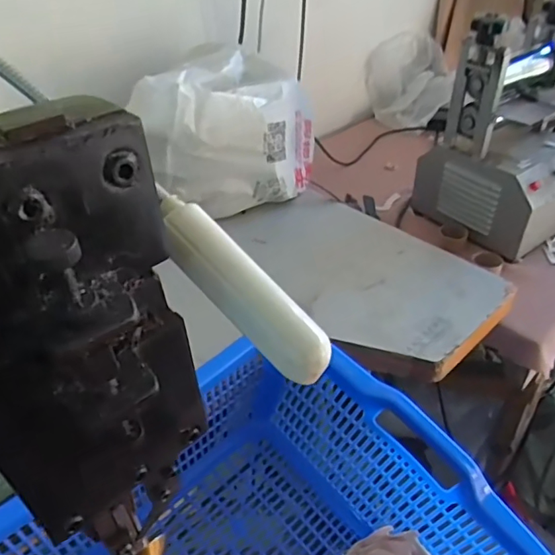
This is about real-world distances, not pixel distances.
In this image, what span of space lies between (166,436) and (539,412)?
855mm

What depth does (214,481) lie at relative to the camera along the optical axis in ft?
1.879

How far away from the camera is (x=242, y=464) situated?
590mm

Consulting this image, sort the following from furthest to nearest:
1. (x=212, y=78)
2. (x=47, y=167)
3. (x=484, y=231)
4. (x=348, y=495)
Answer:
1. (x=484, y=231)
2. (x=212, y=78)
3. (x=348, y=495)
4. (x=47, y=167)

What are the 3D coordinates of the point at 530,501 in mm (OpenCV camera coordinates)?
(481, 424, 912)

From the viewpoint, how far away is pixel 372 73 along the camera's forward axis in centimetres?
112.8

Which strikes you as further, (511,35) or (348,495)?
(511,35)

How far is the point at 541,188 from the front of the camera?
2.246 ft

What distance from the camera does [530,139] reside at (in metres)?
0.799

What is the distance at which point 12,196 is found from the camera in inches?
5.18

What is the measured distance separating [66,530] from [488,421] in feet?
2.774

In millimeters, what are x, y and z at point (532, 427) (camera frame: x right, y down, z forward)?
(465, 273, 888)

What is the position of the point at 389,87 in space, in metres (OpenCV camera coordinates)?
(0.247, -0.408, 1.145)

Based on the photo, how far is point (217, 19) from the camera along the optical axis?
827 millimetres

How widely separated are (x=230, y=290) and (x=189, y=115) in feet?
1.602

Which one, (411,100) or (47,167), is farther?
(411,100)

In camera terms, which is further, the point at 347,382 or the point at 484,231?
the point at 484,231

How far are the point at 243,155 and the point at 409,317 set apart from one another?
303mm

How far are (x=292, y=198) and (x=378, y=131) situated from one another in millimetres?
454

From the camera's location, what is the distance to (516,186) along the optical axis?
68.9 centimetres

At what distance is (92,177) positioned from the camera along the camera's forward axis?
14.7 cm

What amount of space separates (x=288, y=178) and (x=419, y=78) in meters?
0.577

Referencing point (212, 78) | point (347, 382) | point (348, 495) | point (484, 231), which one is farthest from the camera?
point (484, 231)
